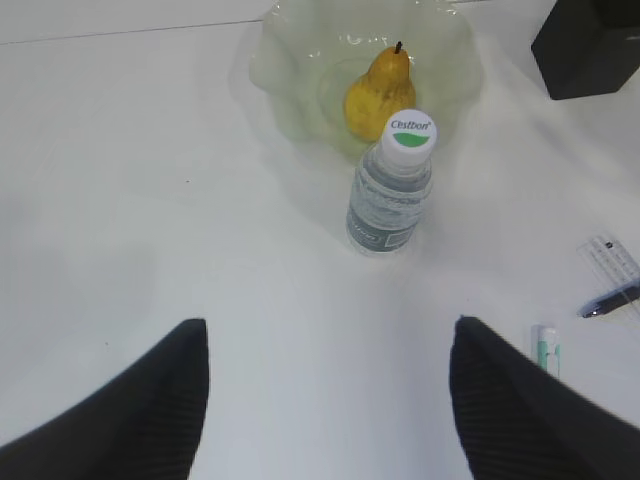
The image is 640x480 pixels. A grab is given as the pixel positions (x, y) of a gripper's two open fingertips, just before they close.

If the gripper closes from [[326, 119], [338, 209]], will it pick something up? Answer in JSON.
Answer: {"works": false, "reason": "misses"}

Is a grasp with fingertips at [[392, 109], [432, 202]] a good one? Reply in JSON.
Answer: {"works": true}

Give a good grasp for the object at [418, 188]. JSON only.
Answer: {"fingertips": [[354, 152], [441, 177]]}

